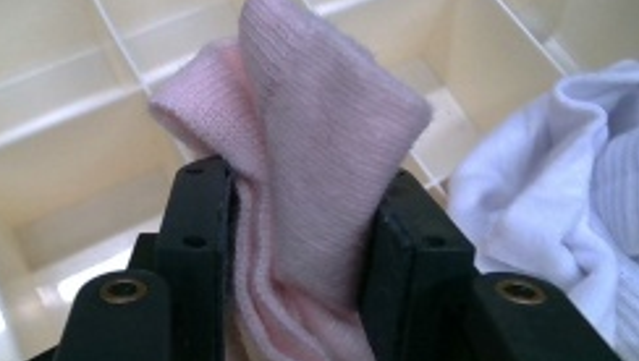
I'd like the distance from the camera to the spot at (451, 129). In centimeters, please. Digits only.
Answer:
22.5
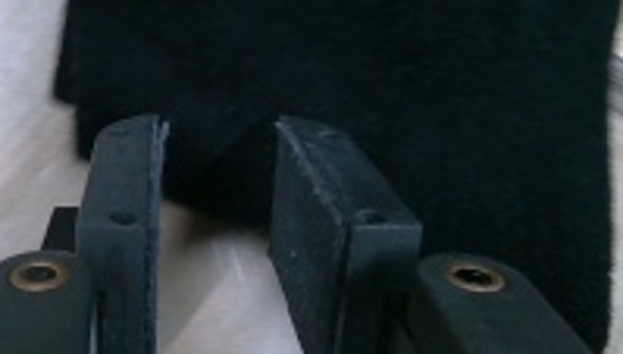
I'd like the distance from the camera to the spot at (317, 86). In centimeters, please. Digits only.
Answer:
10.4
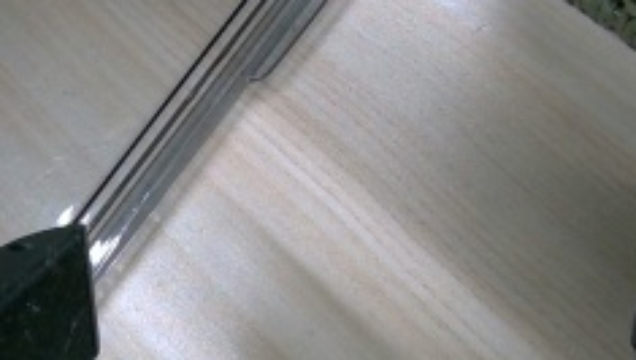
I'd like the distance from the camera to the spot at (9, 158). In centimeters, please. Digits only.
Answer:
14.8
